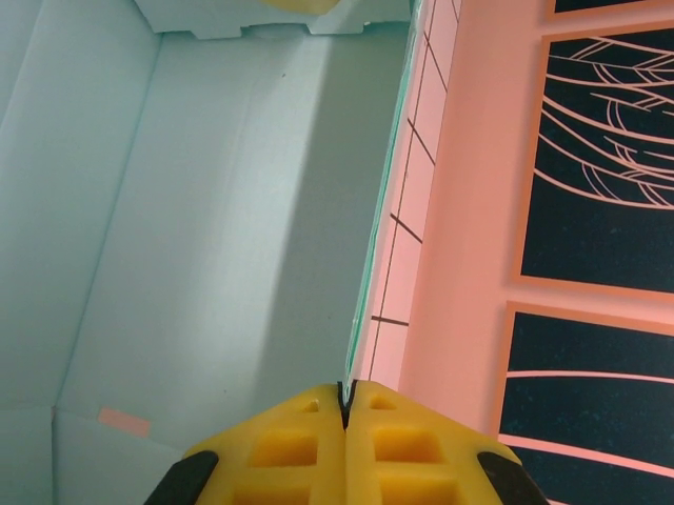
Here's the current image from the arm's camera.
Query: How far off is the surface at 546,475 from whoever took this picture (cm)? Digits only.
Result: 43.7
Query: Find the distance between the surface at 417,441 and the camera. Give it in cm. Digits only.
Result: 7.0
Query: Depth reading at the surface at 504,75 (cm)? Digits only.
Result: 54.2
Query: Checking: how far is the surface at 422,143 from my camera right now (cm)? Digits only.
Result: 46.4
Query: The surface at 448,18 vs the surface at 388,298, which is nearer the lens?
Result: surface at 388,298
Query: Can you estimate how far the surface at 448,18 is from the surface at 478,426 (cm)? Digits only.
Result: 48.6
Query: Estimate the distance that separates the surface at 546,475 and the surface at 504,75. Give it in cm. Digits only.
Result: 48.2
